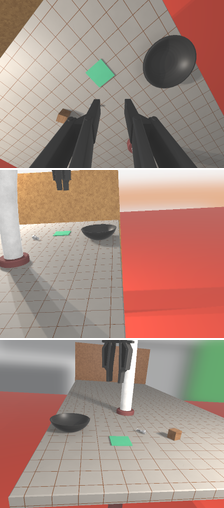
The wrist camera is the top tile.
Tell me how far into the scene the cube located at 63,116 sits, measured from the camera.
31.3 centimetres

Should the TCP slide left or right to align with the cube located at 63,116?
Left

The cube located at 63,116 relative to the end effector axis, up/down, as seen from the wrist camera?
13.4 centimetres down

